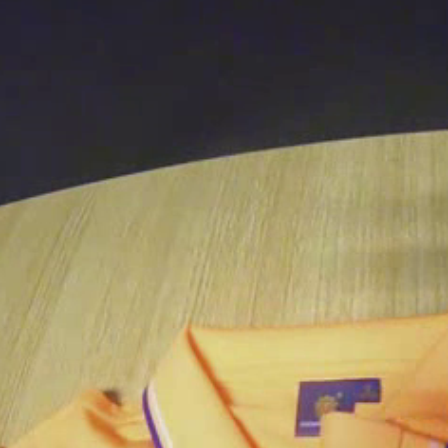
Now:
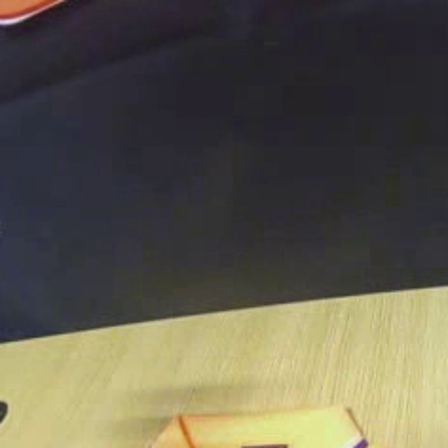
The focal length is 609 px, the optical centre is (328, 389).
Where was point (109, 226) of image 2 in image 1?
[47, 43]
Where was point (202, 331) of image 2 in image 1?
[201, 185]
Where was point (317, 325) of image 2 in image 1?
[386, 172]
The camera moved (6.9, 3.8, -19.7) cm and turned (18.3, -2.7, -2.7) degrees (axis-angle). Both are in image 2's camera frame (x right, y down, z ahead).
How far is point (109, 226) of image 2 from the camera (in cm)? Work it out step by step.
Match in image 1: (47, 43)
Lens distortion: too large to triangulate
Estimated depth ~ 54.3 cm
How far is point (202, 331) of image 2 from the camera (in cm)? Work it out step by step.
Match in image 1: (201, 185)
Lens distortion: too large to triangulate
Estimated depth ~ 63.1 cm
